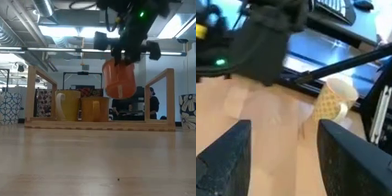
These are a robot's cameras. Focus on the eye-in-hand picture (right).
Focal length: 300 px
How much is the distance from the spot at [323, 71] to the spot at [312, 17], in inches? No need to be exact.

About 18 inches

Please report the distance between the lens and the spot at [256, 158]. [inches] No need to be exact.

About 24 inches

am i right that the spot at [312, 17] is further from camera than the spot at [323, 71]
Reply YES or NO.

YES

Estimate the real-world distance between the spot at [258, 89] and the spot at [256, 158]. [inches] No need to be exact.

About 9 inches

